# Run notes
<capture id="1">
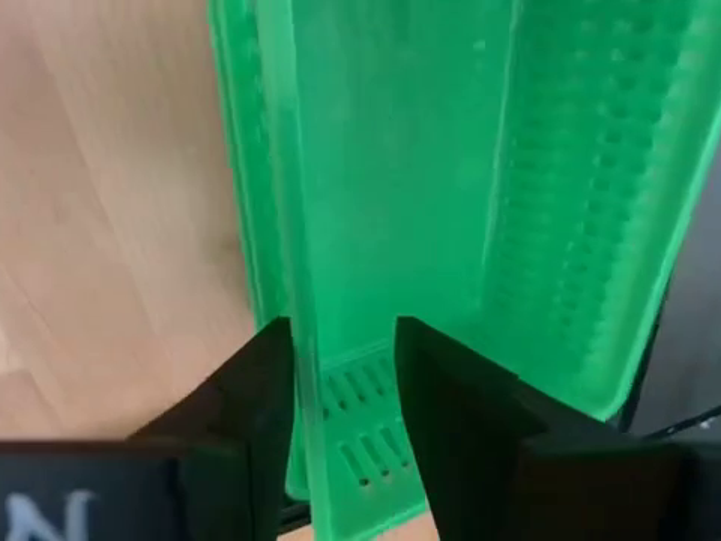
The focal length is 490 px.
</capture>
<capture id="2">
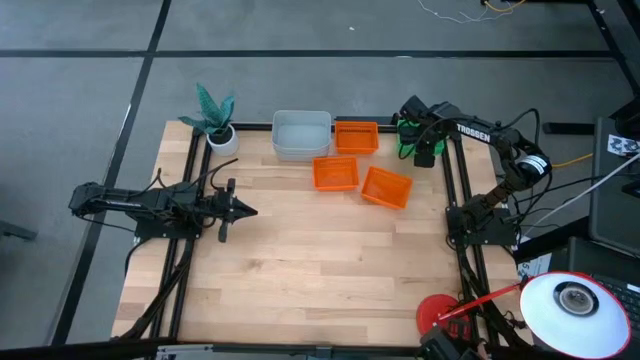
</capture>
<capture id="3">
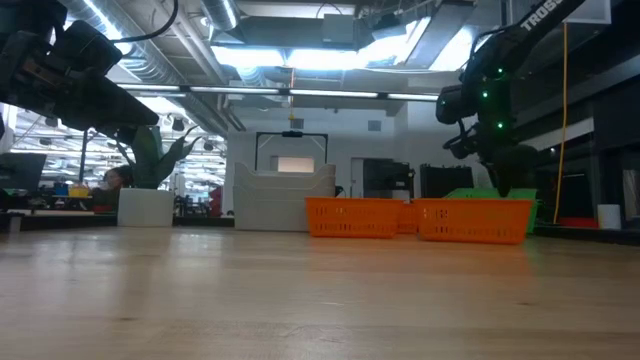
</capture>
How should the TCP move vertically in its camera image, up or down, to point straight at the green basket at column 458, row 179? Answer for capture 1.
up

